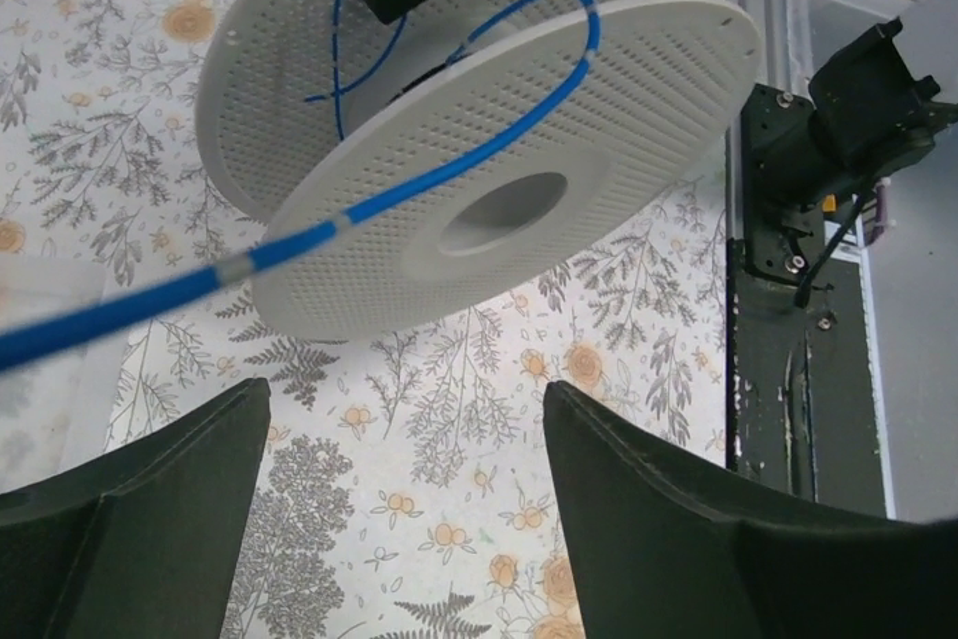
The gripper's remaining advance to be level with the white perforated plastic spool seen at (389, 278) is 7.8 centimeters.
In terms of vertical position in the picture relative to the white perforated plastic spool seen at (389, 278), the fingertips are further down.
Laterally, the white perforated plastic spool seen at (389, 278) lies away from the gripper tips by 0.8 centimeters to the left.
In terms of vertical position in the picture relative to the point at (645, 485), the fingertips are further up.
